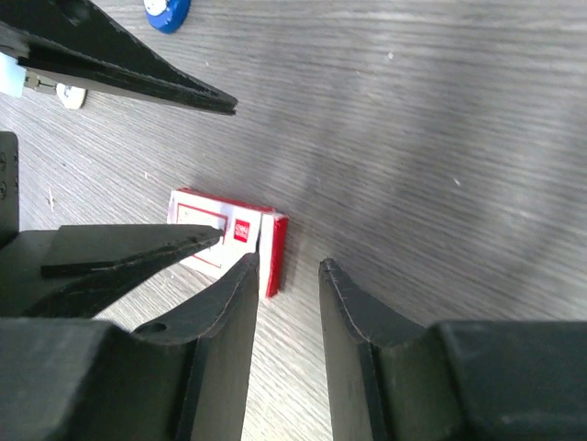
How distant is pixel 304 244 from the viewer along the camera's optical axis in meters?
0.160

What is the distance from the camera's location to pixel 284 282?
0.167 m

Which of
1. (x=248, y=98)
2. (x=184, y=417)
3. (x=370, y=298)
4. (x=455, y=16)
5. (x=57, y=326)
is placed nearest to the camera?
(x=57, y=326)

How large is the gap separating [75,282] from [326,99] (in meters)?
0.113

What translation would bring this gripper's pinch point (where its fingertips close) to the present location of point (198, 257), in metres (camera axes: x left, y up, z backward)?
(0.047, -0.002, -0.038)

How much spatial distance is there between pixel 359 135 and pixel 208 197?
3.27 inches

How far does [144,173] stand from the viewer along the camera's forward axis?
237 mm

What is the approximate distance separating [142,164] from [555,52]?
0.222 meters

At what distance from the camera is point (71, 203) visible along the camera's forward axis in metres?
0.310

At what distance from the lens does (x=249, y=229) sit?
164mm

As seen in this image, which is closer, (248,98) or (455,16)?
(455,16)

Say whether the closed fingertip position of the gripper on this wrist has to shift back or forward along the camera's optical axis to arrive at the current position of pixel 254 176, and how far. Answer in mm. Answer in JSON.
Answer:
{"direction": "forward", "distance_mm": 27}

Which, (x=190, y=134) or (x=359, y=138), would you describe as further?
(x=190, y=134)

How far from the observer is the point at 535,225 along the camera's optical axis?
0.107 metres

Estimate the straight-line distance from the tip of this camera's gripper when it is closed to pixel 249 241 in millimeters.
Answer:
25

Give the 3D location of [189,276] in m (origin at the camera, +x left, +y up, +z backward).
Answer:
(0.062, -0.033, -0.212)

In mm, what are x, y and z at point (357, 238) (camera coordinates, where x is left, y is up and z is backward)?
(-25, -7, -144)

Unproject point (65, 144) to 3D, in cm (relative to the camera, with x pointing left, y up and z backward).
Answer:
(20.2, 6.6, -31.4)

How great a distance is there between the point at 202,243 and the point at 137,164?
0.121 meters

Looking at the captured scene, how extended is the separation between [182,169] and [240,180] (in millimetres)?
49

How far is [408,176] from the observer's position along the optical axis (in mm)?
130

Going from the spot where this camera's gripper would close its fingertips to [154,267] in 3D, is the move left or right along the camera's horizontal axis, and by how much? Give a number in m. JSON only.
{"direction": "left", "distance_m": 0.048}

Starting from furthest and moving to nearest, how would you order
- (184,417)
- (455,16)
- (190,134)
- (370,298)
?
(190,134) → (455,16) → (370,298) → (184,417)

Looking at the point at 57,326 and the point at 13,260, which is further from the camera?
the point at 13,260

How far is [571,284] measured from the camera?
10.2 centimetres

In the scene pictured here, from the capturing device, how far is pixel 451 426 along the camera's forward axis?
0.033m

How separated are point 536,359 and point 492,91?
0.105m
